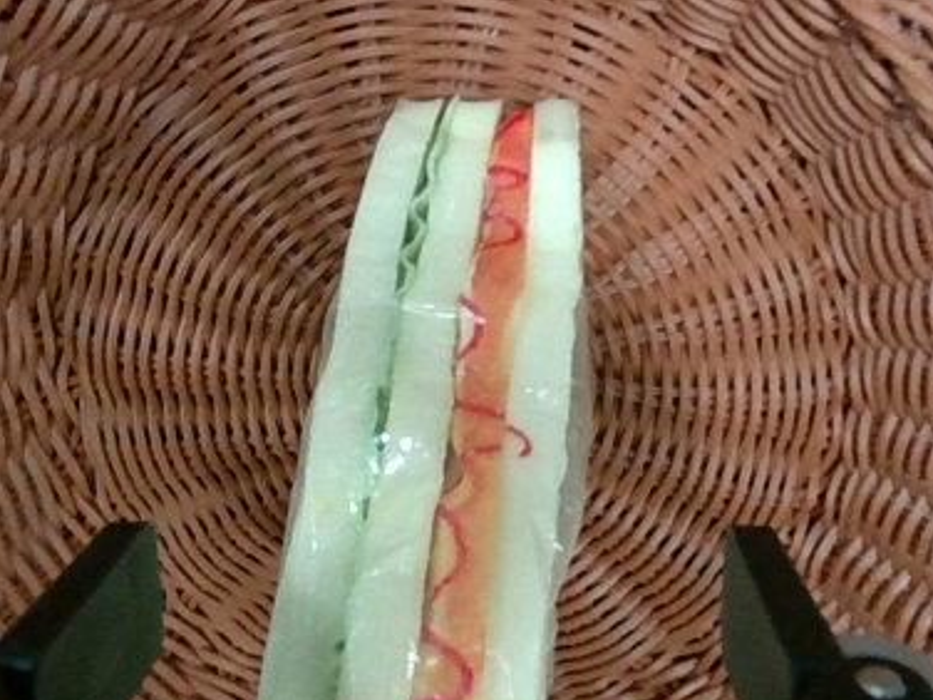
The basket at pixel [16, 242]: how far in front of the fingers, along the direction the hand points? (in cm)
9.6 centimeters
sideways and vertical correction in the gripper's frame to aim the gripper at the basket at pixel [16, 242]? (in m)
left by 0.120 meters; up by 0.034 meters
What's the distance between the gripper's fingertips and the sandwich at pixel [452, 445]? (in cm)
1.9 centimeters
